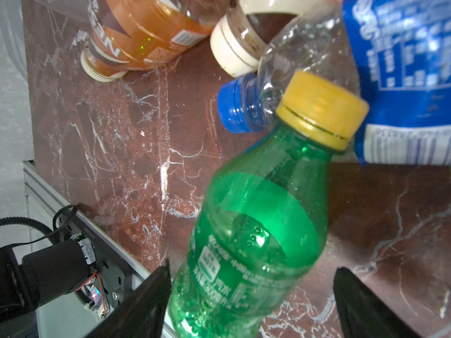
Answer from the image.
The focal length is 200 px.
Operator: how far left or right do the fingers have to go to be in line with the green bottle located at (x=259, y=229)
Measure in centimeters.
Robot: 0.4 centimetres to the right
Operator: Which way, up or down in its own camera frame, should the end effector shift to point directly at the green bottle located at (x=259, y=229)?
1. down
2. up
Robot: 2.
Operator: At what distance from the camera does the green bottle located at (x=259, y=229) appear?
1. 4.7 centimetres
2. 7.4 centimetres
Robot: 2.
